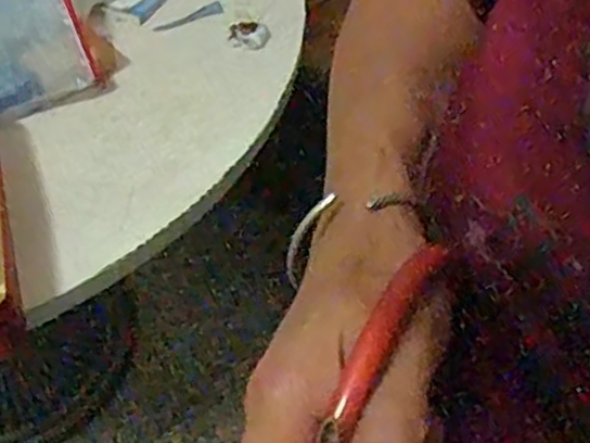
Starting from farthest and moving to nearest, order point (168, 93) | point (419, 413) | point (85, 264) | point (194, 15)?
point (194, 15), point (168, 93), point (85, 264), point (419, 413)

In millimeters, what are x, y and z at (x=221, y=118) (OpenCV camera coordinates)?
(-75, -101, 749)

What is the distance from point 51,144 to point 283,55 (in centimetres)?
26.1

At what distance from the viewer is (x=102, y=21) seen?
0.819 metres

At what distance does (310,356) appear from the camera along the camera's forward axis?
9.81 inches

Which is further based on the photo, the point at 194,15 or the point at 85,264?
the point at 194,15

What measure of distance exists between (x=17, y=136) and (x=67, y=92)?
0.075 meters

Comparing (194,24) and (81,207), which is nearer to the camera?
(81,207)

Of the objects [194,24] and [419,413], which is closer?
[419,413]

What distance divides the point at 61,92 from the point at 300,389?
57.9 cm

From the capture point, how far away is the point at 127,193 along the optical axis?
2.214 feet

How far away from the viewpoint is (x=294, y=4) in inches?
33.19

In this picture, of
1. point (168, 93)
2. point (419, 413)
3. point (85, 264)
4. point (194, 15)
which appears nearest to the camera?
point (419, 413)

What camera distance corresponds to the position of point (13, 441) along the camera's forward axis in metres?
1.249

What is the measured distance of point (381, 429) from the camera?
0.229m

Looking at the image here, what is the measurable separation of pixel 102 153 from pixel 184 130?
84mm

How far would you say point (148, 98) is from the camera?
0.766 m

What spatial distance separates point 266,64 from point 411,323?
59.7 centimetres

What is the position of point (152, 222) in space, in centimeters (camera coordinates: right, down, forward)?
(-12.6, 0.0, 65.3)

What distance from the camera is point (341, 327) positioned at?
24.8 centimetres

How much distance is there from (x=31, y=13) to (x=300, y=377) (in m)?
0.636

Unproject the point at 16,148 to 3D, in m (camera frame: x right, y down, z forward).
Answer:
(-0.263, -0.070, 0.693)

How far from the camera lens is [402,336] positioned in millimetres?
240
